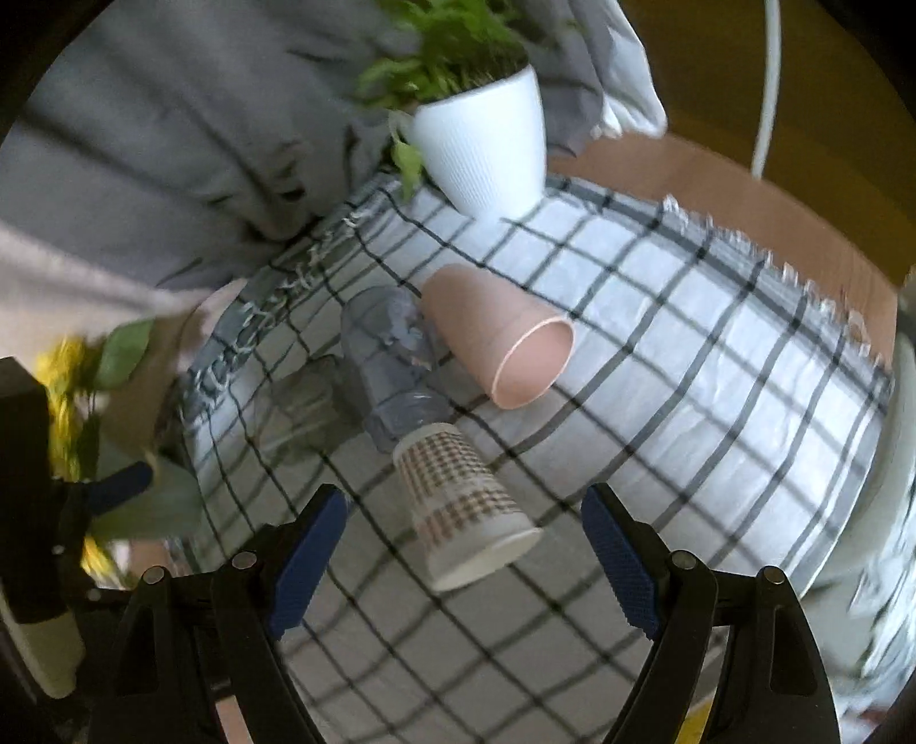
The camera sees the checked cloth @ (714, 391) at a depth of 8.4 inches.
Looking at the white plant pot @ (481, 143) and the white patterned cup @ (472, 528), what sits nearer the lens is the white patterned cup.
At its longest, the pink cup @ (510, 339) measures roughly 4.6 inches.
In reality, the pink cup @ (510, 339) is 2.6 inches wide.
